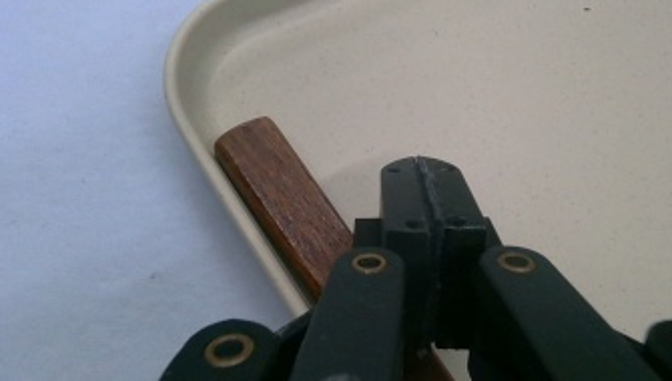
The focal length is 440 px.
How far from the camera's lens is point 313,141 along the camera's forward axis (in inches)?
4.79

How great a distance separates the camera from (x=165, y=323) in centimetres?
10.2

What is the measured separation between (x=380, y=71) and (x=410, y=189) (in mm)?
58

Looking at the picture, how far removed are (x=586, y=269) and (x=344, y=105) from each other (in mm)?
82

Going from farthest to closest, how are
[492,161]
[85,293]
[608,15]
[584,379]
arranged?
[608,15]
[492,161]
[85,293]
[584,379]

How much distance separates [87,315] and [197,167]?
42 millimetres

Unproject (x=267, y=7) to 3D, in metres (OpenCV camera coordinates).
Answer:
(-0.020, -0.055, 0.131)

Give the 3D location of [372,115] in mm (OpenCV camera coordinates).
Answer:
(11, -22, 127)

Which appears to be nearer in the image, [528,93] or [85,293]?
[85,293]

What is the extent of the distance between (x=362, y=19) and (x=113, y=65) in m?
0.075

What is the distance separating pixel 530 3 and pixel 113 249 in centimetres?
15.4

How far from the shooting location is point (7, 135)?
0.118 metres

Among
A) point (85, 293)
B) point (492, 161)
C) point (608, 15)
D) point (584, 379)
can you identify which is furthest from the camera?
point (608, 15)

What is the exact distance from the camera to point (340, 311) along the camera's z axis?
61 mm

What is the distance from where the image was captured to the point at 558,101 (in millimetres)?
136

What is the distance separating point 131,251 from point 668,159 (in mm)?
159

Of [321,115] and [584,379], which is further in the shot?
[321,115]

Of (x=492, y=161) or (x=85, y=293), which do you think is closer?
(x=85, y=293)

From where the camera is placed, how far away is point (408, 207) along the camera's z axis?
8.2 cm

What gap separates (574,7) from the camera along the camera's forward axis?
0.154 m

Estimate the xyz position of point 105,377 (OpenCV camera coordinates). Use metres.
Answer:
(-0.049, 0.040, 0.097)

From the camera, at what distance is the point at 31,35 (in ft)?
0.428

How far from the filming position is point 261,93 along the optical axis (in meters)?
0.126
